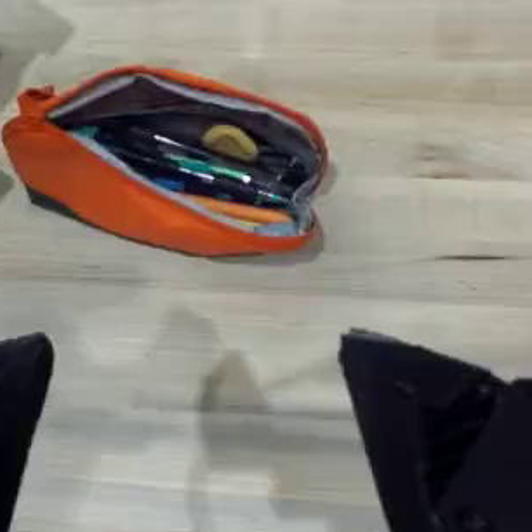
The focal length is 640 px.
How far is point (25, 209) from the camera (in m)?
0.499
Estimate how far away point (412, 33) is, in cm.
47.7
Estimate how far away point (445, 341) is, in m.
0.449
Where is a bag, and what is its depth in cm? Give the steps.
Pixel: (133, 105)
Edges: (12, 120), (312, 195)
Apparent span = √((312 − 12)² + (195 − 120)²) = 309 px
Physical span ≈ 20.8 cm
Depth = focal length × physical span ÷ apparent span = 640 × 20.8 ÷ 309 = 43.1 cm
